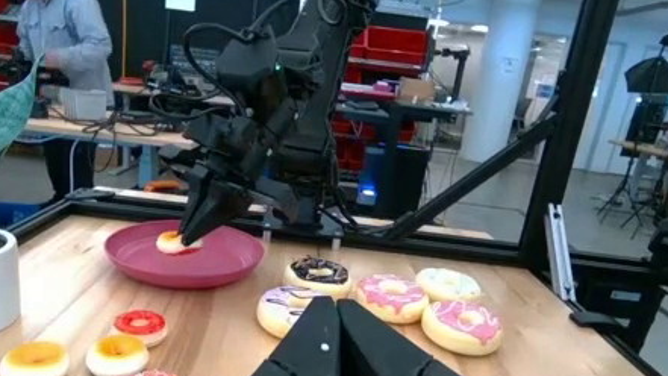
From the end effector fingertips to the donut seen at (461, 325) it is 0.422 meters.
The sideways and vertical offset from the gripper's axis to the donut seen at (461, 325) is 0.159 meters right and 0.194 meters down.
